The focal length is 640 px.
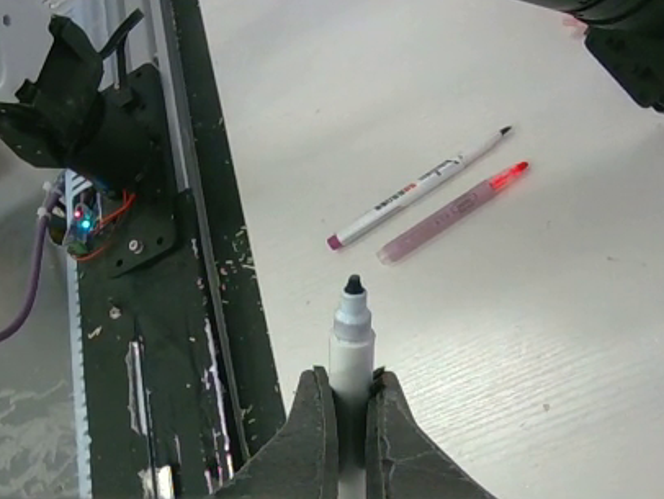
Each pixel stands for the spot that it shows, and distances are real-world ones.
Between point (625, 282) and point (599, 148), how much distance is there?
3.32 inches

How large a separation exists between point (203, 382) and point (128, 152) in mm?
193

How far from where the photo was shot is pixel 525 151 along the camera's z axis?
0.389 meters

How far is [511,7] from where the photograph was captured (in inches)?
17.17

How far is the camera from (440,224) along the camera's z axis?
39.0 cm

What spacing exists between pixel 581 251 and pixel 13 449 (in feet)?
1.428

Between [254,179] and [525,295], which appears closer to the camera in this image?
[525,295]

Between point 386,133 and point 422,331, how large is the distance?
14.6 cm

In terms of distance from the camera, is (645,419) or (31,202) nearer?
(645,419)

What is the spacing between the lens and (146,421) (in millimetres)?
437

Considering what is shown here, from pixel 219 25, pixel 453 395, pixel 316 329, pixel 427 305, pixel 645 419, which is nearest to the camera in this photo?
pixel 645 419

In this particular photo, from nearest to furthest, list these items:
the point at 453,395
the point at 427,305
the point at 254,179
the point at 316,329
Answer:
the point at 453,395
the point at 427,305
the point at 316,329
the point at 254,179

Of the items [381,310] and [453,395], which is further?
[381,310]

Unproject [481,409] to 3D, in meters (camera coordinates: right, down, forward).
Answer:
(0.082, 0.087, 0.339)

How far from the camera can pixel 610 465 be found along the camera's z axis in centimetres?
29.8

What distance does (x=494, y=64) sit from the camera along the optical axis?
16.70 inches

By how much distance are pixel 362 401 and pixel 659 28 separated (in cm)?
20.5

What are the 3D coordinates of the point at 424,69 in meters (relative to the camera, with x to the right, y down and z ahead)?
(0.064, -0.123, 0.450)

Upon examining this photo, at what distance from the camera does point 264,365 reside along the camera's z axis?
0.422 m

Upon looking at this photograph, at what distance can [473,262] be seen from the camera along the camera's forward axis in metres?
0.376

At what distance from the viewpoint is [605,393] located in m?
0.312

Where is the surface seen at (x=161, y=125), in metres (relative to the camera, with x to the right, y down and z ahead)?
(-0.141, -0.101, 0.546)

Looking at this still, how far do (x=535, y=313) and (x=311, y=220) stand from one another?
170 millimetres
